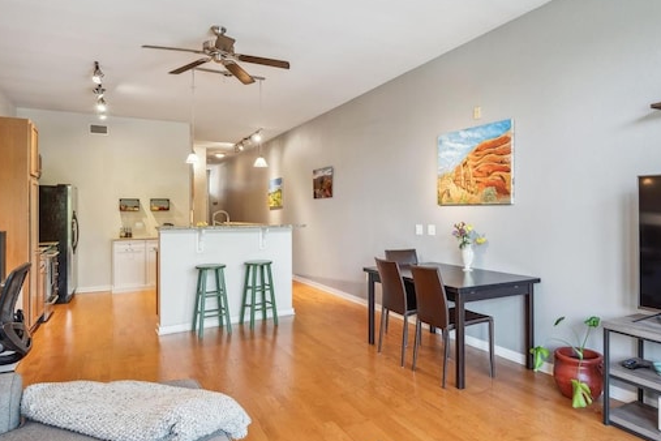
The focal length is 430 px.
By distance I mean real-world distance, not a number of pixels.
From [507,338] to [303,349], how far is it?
1.89 meters

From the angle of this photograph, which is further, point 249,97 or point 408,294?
point 249,97

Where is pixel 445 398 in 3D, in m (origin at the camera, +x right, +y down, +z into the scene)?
(0.81, 1.24, 3.00)

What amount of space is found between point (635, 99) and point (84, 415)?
3.49 m

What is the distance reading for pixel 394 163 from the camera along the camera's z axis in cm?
531

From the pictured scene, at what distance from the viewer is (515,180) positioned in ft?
11.9

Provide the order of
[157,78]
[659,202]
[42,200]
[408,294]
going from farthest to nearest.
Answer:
[42,200], [157,78], [408,294], [659,202]

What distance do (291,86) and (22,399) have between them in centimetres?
462

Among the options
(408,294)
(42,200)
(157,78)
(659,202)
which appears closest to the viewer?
(659,202)

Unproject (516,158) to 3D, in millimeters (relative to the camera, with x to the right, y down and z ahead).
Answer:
(1634, -543, 3627)

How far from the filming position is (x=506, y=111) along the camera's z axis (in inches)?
146

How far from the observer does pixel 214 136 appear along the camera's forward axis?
9.39m

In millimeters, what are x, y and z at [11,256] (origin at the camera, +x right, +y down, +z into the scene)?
(-3109, 342, 4491)

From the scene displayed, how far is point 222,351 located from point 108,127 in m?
5.19

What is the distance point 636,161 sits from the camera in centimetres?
273

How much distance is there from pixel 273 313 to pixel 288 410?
7.71ft

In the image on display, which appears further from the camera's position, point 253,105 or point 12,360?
point 253,105

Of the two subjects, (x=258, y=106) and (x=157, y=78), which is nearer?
(x=157, y=78)

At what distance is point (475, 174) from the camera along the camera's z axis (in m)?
4.04

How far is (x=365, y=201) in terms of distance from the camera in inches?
235

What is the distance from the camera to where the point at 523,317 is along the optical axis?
142 inches

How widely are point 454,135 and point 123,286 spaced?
19.6ft

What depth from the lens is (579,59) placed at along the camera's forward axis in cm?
308
